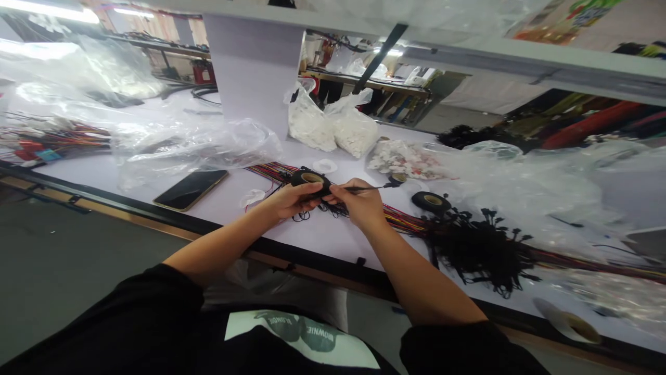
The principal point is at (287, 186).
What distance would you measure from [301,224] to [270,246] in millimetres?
80

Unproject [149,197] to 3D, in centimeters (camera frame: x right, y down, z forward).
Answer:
(-28.3, 3.1, 33.8)

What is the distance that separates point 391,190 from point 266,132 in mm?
427

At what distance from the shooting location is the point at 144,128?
0.44m

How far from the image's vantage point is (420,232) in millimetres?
357

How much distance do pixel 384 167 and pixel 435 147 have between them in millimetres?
146

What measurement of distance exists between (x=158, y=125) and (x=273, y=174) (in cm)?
37.1

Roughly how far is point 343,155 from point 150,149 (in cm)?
54.9

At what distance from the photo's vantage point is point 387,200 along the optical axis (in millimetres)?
450

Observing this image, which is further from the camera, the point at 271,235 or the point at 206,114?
the point at 206,114

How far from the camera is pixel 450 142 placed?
69.2 centimetres

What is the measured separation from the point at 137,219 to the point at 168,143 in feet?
0.86

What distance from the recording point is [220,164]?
1.428ft

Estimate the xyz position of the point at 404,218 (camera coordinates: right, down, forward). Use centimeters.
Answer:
(26.7, 9.6, 37.7)

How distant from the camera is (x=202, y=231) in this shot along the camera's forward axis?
0.33 meters

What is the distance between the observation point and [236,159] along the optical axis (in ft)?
1.45

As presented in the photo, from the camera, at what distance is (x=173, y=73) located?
8.539ft

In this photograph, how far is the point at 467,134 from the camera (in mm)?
697

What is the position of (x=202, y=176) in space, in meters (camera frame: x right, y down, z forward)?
(-0.214, -0.033, 0.410)
